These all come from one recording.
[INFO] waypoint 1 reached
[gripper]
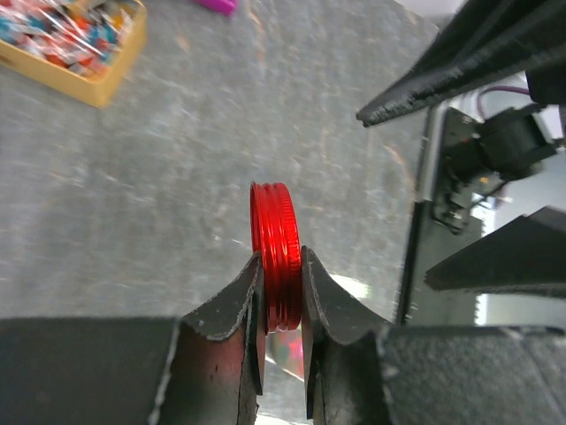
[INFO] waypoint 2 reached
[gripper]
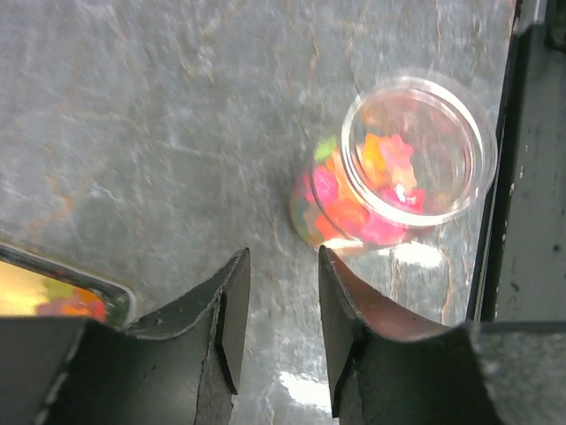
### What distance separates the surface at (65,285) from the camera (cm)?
21.0 centimetres

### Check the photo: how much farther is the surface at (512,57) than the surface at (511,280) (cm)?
5.7 centimetres

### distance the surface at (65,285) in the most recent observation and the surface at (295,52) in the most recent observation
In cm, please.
23.5 centimetres

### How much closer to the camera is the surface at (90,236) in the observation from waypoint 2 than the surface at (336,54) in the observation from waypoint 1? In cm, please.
28.4 centimetres

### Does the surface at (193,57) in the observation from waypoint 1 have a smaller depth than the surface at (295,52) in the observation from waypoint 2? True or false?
False

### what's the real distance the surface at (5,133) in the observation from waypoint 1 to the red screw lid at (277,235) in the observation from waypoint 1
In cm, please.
36.6 centimetres

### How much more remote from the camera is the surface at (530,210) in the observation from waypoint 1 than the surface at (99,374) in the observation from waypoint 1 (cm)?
55.0 centimetres

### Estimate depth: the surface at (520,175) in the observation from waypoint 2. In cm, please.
28.8 centimetres

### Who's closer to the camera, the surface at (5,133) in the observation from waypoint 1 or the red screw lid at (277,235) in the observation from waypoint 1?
The red screw lid at (277,235) in the observation from waypoint 1

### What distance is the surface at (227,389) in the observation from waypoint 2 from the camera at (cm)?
9.4 centimetres

